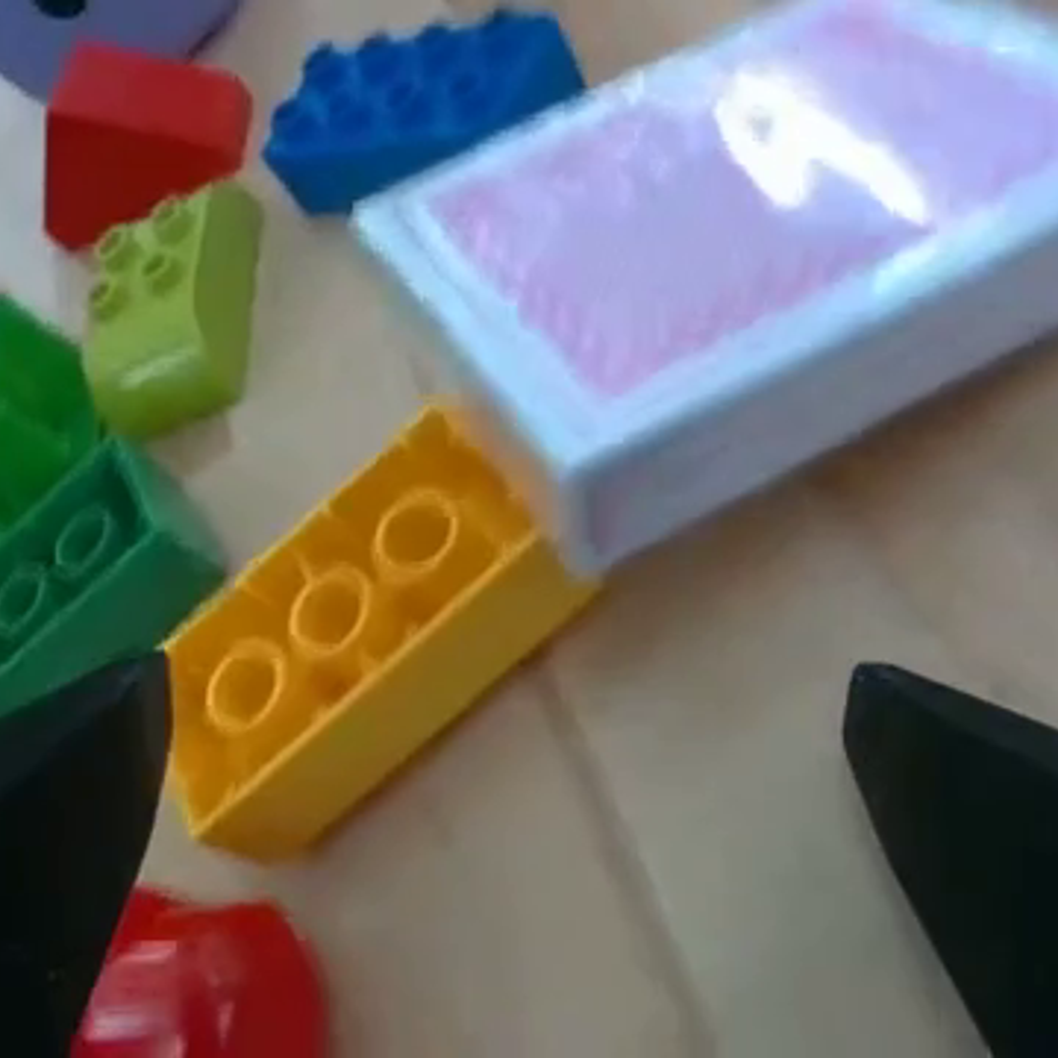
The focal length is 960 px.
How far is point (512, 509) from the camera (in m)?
0.132
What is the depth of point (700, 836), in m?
0.117
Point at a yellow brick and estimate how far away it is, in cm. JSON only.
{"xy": [360, 633], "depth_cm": 13.0}
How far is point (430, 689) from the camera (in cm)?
13.2
